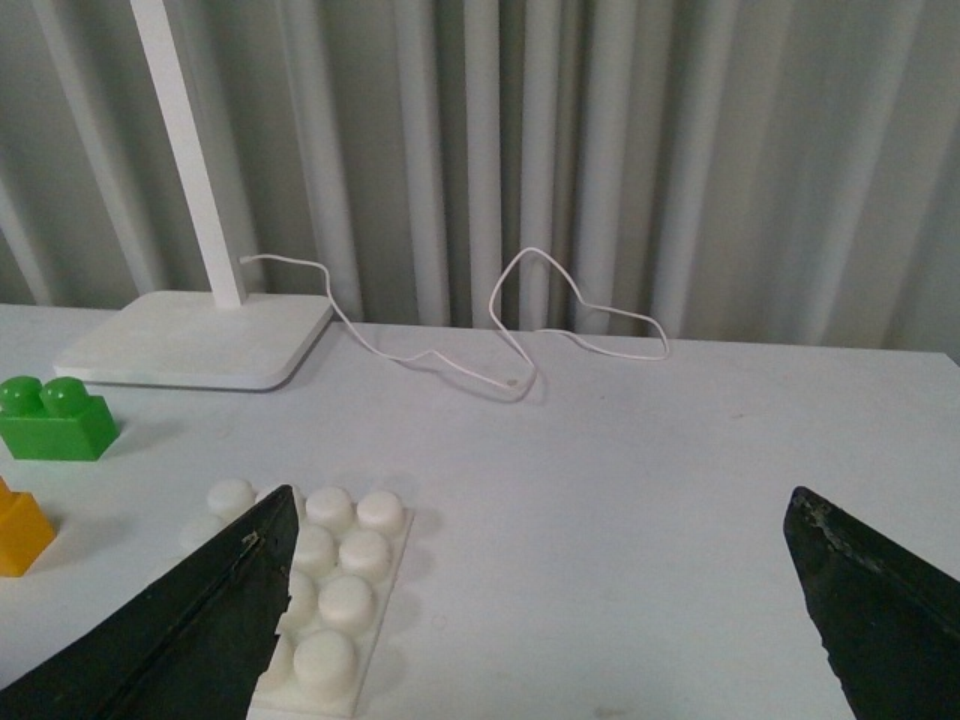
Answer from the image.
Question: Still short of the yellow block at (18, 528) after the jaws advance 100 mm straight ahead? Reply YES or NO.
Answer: YES

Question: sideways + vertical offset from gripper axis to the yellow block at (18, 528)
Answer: You'd move 27.3 cm left and 18.0 cm down.

